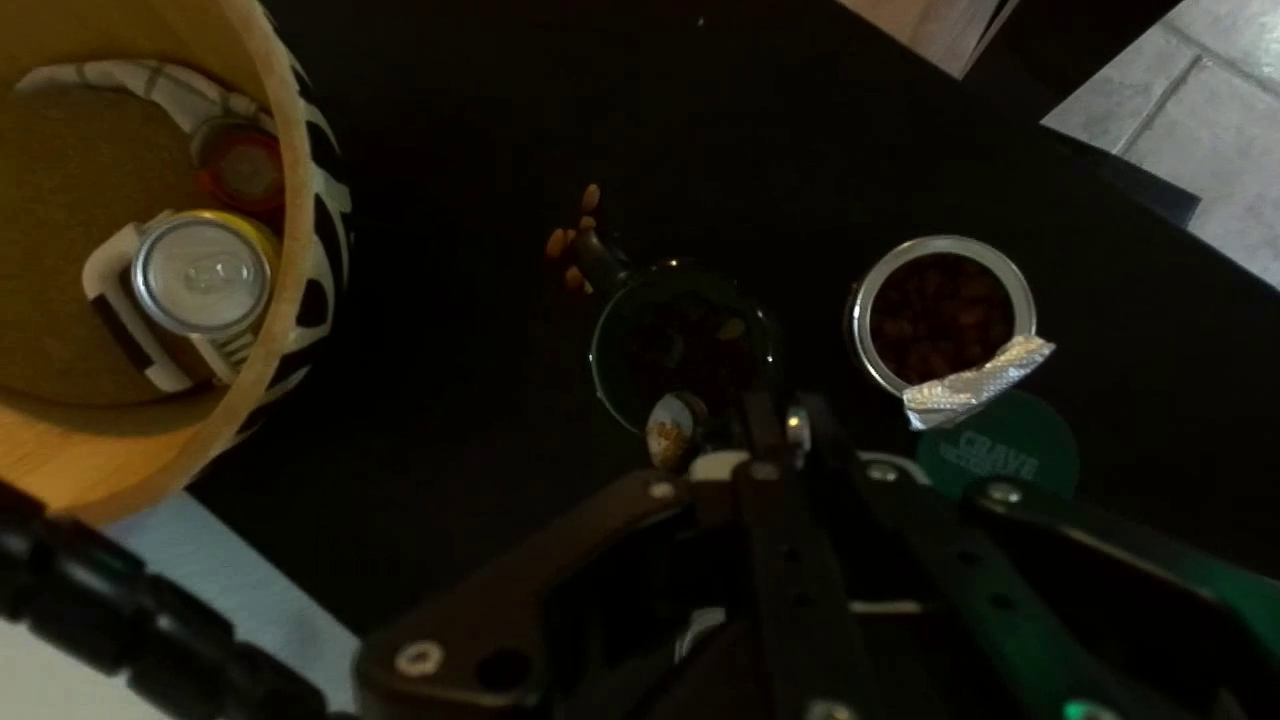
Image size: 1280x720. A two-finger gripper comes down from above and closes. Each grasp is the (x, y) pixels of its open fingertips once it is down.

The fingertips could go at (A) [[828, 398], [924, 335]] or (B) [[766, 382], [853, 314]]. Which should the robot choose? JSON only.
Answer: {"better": "A", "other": "finger_hits_object"}

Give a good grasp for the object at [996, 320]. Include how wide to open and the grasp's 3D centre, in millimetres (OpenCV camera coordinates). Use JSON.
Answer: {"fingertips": [[833, 358], [942, 227]], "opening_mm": 90, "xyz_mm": [132, -37, 398]}

